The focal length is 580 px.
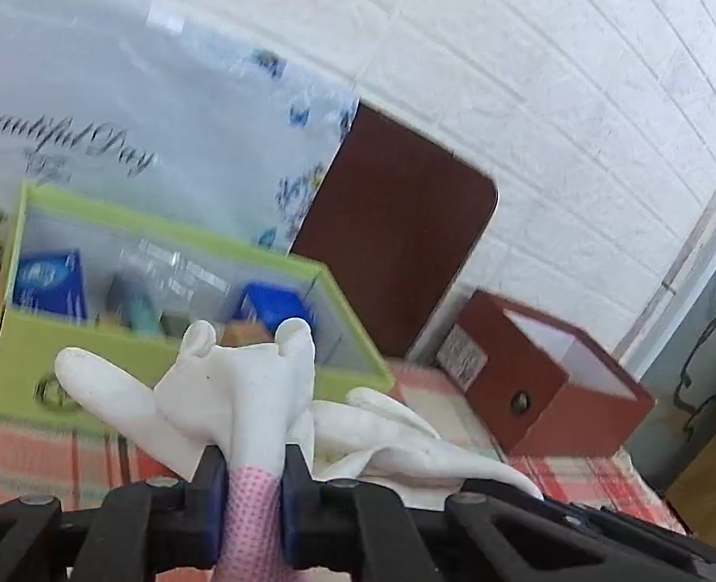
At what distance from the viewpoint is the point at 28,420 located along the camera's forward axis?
0.31 meters

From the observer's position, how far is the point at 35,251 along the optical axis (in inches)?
15.68

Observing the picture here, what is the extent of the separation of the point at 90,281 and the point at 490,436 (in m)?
0.45

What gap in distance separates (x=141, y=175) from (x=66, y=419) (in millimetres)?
216

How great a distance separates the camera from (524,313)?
77.4 centimetres

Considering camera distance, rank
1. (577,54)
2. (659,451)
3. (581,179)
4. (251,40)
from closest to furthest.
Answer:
(251,40) → (577,54) → (581,179) → (659,451)

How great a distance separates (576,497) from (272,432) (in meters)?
0.60

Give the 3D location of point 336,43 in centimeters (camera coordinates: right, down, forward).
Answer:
(-1.2, -22.0, 48.2)

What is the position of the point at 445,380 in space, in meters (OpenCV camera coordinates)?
(0.107, 0.106, 0.685)

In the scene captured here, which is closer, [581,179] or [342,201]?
[342,201]

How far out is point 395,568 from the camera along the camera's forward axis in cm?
7.2

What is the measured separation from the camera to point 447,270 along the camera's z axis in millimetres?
648

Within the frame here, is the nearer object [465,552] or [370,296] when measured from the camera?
[465,552]

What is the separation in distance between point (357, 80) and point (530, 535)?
48.2 cm

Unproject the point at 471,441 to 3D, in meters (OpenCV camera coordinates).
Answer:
(0.124, 0.157, 0.591)

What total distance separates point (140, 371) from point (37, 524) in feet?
0.85

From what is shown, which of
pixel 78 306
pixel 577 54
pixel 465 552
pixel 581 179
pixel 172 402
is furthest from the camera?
pixel 581 179

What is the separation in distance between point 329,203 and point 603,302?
0.55 meters

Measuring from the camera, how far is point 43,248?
1.316 feet

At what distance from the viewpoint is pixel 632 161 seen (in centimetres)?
72.8

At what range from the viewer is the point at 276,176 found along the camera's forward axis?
499mm

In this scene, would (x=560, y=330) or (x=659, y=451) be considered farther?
(x=659, y=451)

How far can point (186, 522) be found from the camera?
92mm
